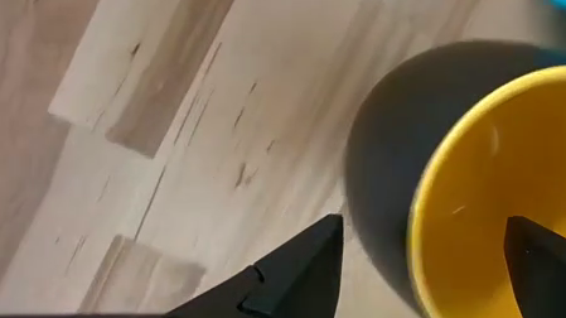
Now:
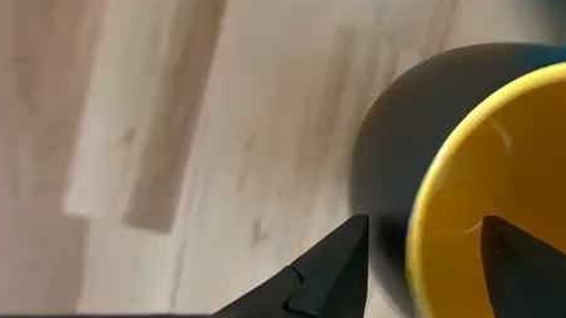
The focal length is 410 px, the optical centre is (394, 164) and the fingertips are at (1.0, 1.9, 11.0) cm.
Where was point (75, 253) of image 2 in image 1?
[49, 154]
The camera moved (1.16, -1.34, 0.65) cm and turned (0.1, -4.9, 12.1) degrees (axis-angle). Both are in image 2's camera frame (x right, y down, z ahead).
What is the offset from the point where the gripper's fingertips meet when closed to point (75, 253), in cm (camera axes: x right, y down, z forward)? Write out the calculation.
Same point in image 1: (49, 154)
Lens distortion: small
Without the rotation = (49, 154) rotated by (-0.1, 4.9, -12.1) degrees = (110, 220)
Shift in x = 110 - 75 = 35 px
Pixels from centre = 110 - 394 = -284 px
Depth = (focal length * move right - pixels from centre * move ahead) / shift = (410 * 1.16 - (-284) * 0.65) / 35 = (475.6 - (-184.6)) / 35 = 660.2 / 35 = 18.9 cm
Right of the camera ≈ -15.0 cm
Down from the camera ≈ 4.1 cm
Offset = (right, down, depth) - fingertips = (-15.0, 4.1, 18.9) - (1.0, 1.9, 11.0) = (-16.0, 2.2, 7.9) cm
Would closing now pinch that exact spot? no
